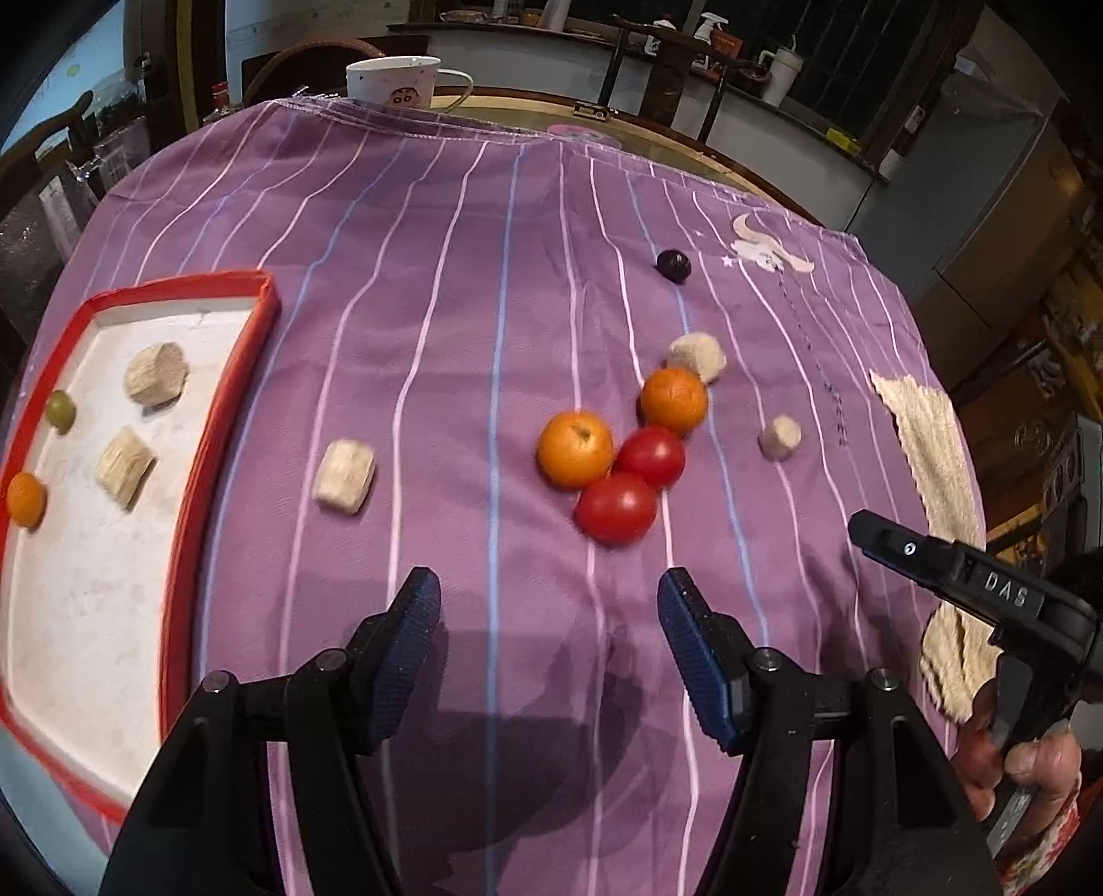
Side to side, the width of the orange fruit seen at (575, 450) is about 3.4 cm.
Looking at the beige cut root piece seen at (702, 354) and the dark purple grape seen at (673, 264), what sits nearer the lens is the beige cut root piece.
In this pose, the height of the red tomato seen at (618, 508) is 2.4 cm.
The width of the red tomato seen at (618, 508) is 3.3 cm.
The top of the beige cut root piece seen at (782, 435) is 1.5 cm above the tabletop.
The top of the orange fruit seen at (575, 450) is 2.5 cm above the tabletop.
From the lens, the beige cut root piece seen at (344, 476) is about 15.7 cm away.
